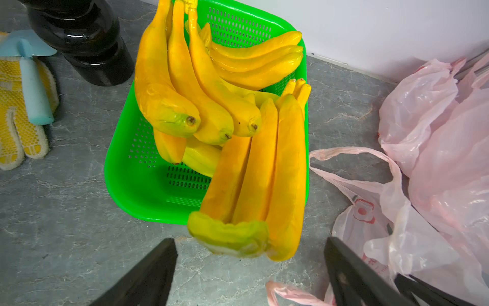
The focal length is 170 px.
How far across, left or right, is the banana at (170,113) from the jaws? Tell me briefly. I'd say 5.1 cm to the left.
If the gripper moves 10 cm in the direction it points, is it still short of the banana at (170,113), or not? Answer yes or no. no
